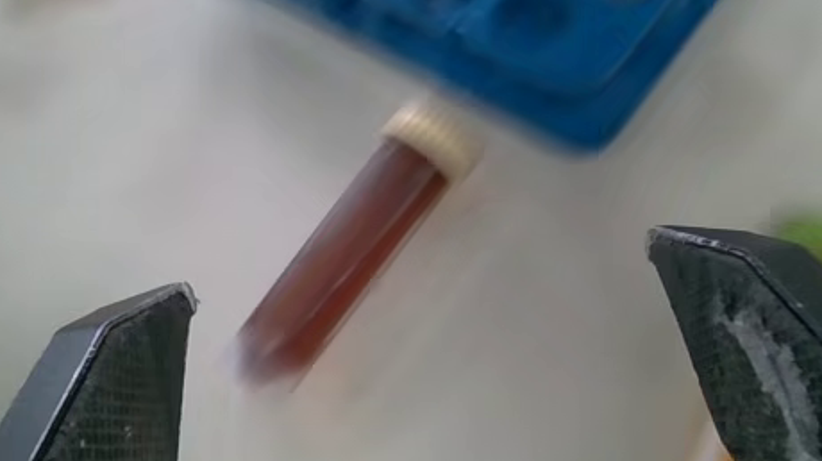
### Jaw opening for the maroon tube (mm)? Reply in plain English.
The physical width of the maroon tube comes out to 27 mm.

### Okay, and how long is the maroon tube (mm)? Reply in plain English.
The overall length of the maroon tube works out to 125 mm.

